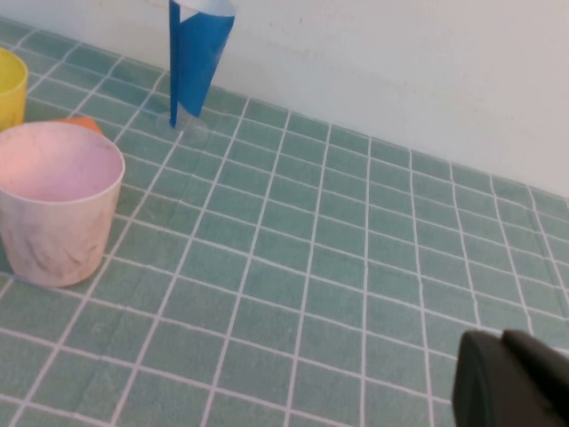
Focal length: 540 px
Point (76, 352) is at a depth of 33.7 centimeters.
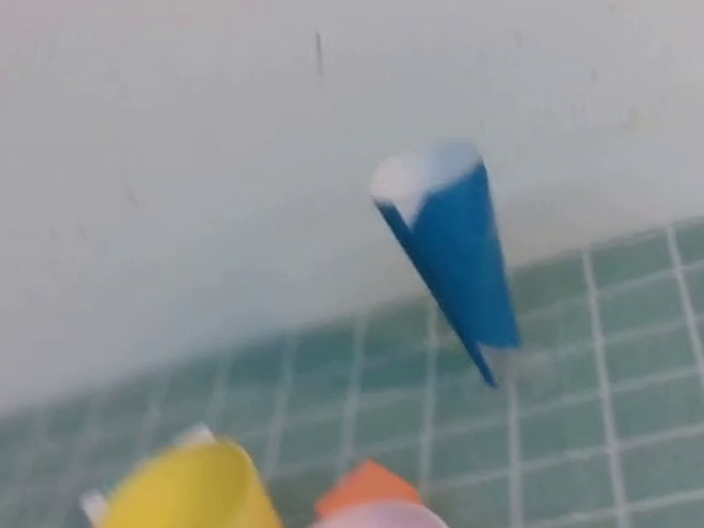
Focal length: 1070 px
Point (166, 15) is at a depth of 60.2 centimeters.
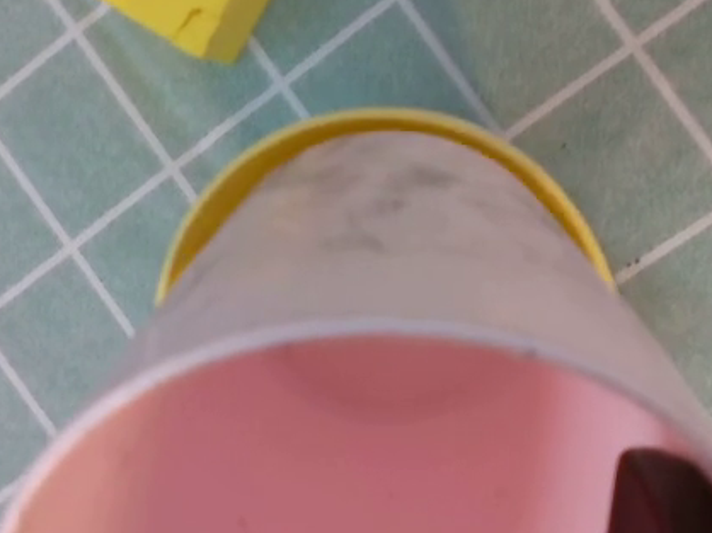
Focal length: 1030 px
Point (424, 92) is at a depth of 28.0 centimeters.
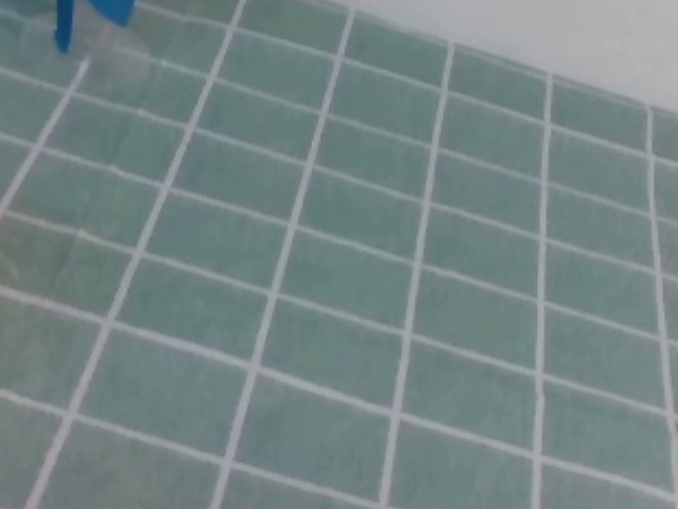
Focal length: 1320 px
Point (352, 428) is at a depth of 43.2 centimeters.
